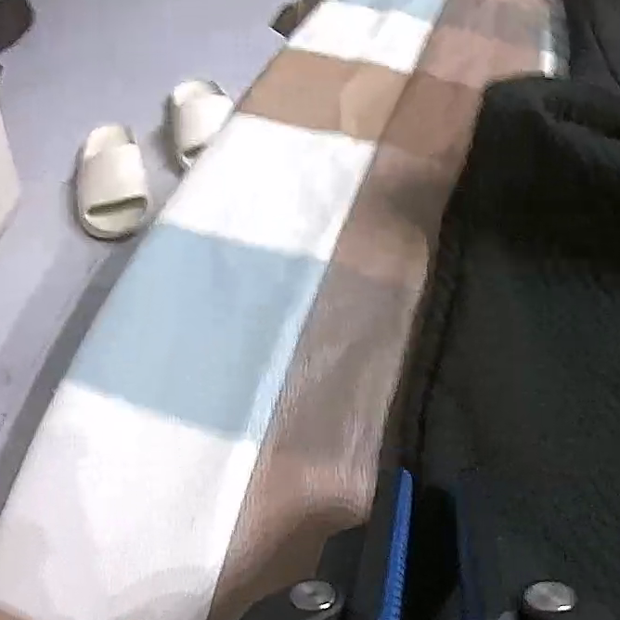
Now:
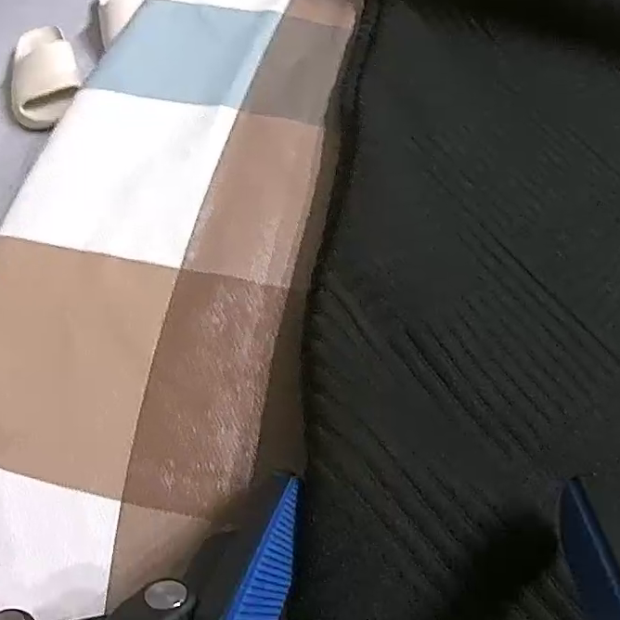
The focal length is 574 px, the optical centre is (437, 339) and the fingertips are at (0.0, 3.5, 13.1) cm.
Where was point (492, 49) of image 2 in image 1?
[600, 309]
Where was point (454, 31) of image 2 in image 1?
[553, 281]
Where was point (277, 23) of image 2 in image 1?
[320, 278]
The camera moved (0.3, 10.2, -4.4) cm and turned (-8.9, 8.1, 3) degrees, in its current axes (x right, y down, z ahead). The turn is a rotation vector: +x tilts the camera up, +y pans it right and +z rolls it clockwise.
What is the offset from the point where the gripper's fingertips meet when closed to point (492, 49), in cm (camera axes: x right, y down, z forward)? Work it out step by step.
In image 1: (600, 309)
Lens distortion: too large to triangulate
Depth ≈ 24.0 cm
Right of the camera ≈ 2.6 cm
Down from the camera ≈ -13.4 cm
From the fingertips = (right, down, depth) − fingertips = (2.6, -13.4, 24.0) − (0.0, 3.5, 13.1) = (2.6, -16.9, 10.9) cm
Would closing now pinch that exact spot? no
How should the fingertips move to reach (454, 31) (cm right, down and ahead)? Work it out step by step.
In image 1: (553, 281)
Lens distortion: too large to triangulate
Depth ≈ 23.9 cm
Right of the camera ≈ 0.8 cm
Down from the camera ≈ -14.3 cm
From the fingertips = (right, down, depth) − fingertips = (0.8, -14.3, 23.9) − (0.0, 3.5, 13.1) = (0.8, -17.8, 10.8) cm
Would closing now pinch that exact spot? no
